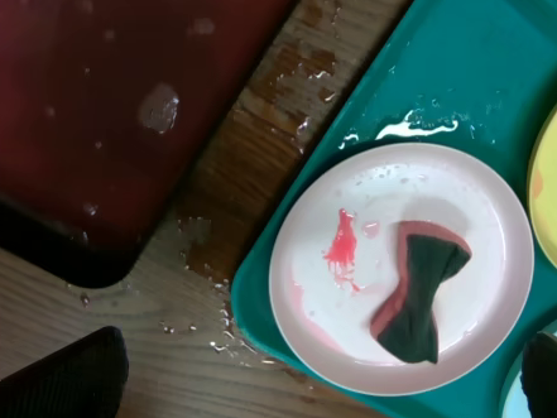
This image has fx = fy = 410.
> How far apart are the spot at (0,6) and the spot at (221,192) in real space, point to point?
~16.4 cm.
> Can you tell me which is farther away, the spot at (142,352) or the spot at (403,94)?
The spot at (142,352).
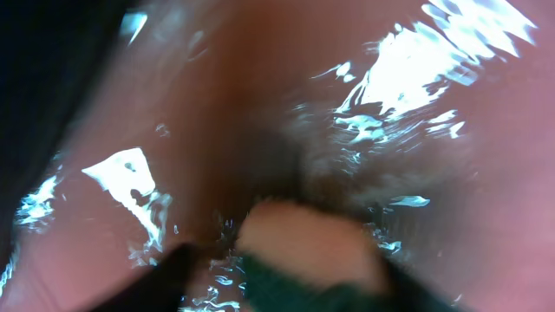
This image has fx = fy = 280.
> How far apart are the spot at (486,162) and the spot at (221,46) in real space, point to point?
~8.4 cm.
> Can you tell me which is farther away, the spot at (229,282) or the spot at (353,83)?
The spot at (229,282).
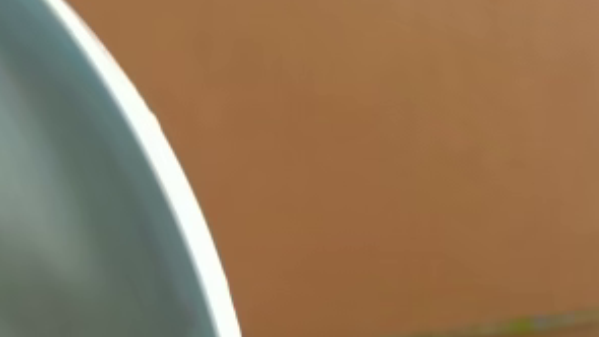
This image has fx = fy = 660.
> How far apart are the spot at (238,147) and the spot at (248,139) in real space, point to point?
~1.4 cm.
> Can you tell me which is farther away, the spot at (443,185) or the spot at (59,68)?
The spot at (443,185).
